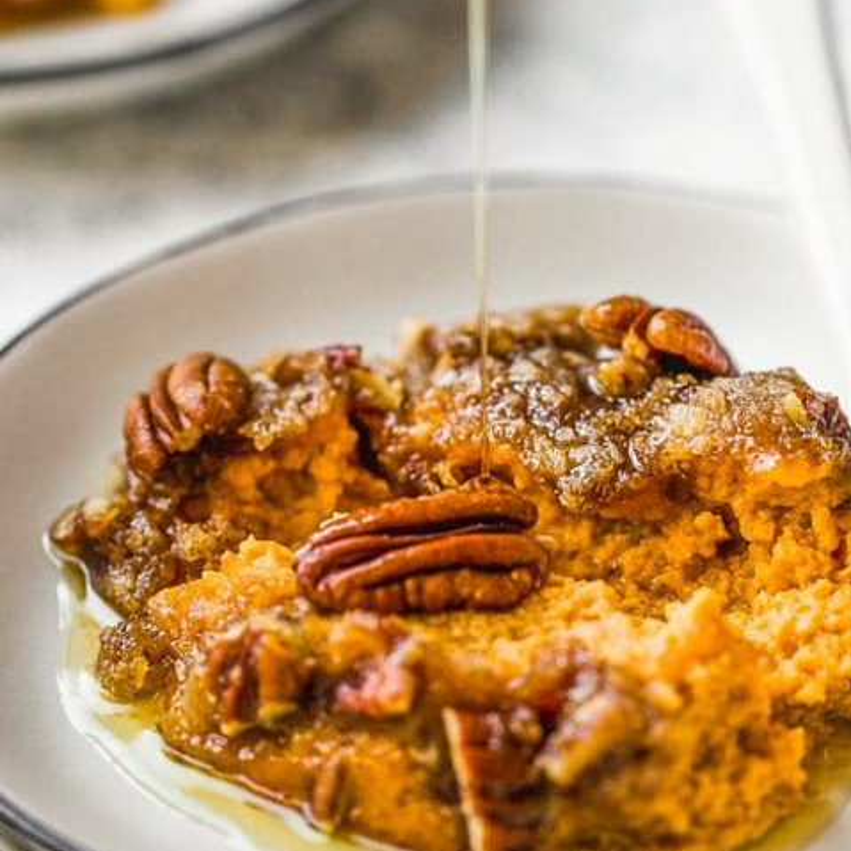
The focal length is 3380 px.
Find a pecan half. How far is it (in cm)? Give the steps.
Location: (427, 553)
Edges: (295, 569), (539, 540)
Apparent size = sqrt((539 - 295)^2 + (569 - 540)^2) = 246 px
Real size: about 3.1 cm
Distance = focal length * real size / apparent size = 3380 * 3.1 / 246 = 42.6 cm
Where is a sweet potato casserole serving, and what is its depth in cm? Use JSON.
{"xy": [501, 587], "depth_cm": 42.1}
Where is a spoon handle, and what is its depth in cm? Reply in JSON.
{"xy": [809, 116], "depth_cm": 49.3}
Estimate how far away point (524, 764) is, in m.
0.400
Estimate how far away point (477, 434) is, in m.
0.442
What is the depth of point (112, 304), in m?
0.476
